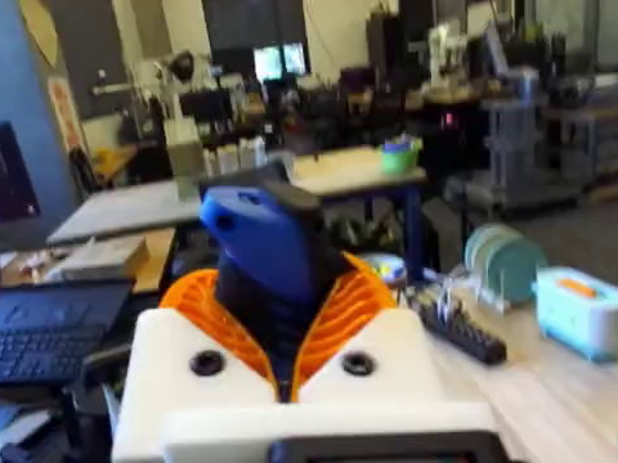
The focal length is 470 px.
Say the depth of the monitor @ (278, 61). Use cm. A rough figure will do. 534 cm
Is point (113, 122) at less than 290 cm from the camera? no
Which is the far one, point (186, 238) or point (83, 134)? point (83, 134)
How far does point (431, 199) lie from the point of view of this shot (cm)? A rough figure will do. 389 cm
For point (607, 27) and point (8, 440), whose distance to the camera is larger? point (607, 27)
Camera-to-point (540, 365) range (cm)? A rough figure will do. 70 cm
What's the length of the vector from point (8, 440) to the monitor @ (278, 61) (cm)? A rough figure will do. 542 cm
